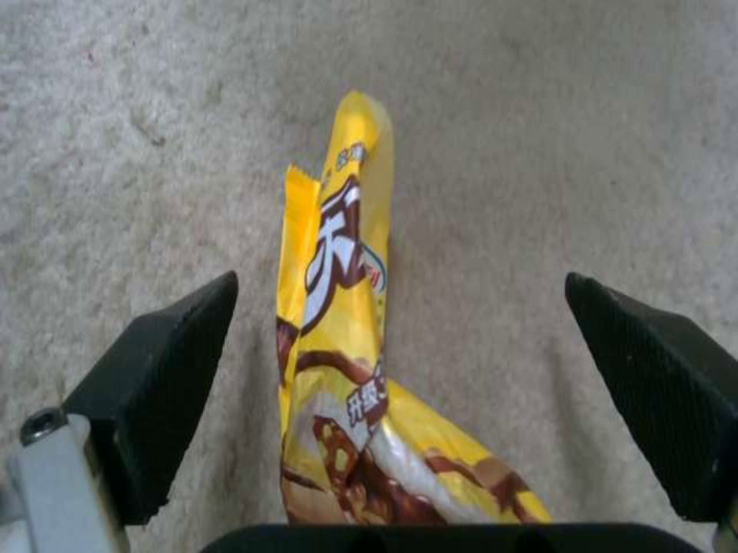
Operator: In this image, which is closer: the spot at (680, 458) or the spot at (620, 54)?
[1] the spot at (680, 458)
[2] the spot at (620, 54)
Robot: [1] the spot at (680, 458)
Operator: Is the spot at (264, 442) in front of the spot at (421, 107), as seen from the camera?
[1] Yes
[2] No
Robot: [1] Yes
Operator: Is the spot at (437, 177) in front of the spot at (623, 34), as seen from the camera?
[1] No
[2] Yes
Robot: [2] Yes
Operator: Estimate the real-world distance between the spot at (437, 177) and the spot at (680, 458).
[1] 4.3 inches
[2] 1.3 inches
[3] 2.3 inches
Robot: [1] 4.3 inches
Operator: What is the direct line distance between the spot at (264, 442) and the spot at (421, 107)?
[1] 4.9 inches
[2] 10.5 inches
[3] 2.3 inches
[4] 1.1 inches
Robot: [1] 4.9 inches
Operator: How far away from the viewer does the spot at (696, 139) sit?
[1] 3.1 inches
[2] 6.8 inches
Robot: [2] 6.8 inches
